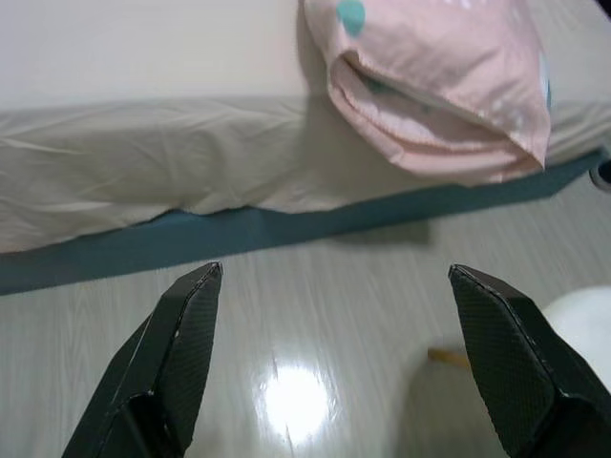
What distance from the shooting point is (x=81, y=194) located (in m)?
0.540

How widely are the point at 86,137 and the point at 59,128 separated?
2.8 centimetres

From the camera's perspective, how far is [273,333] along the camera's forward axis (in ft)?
2.537

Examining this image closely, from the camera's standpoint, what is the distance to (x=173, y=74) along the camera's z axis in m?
0.495

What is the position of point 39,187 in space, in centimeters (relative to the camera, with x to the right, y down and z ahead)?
(-34.5, -5.3, 51.0)

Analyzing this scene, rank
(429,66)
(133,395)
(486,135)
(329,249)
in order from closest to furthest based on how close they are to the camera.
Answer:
1. (133,395)
2. (429,66)
3. (486,135)
4. (329,249)

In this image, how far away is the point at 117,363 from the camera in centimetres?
7.3

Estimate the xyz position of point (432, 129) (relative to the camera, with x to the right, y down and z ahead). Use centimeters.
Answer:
(17.2, -13.1, 51.6)

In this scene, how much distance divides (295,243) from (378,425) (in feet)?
1.291

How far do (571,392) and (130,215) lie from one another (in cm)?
64.0

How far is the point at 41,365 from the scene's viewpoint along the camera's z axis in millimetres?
701

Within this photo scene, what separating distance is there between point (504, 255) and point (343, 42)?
0.717 meters

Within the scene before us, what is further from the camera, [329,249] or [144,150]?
[329,249]

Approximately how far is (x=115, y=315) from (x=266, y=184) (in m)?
0.417

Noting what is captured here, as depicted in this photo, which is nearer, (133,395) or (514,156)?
(133,395)

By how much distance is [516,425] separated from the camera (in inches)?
3.11

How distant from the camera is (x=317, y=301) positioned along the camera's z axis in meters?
0.816

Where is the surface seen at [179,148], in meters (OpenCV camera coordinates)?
(-0.163, -0.104, 0.511)

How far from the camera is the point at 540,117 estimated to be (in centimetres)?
51.0

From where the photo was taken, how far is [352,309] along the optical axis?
0.817 metres

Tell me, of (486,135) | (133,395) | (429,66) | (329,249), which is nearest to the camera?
(133,395)

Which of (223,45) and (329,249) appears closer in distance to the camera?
(223,45)

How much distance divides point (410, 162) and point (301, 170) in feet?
0.525
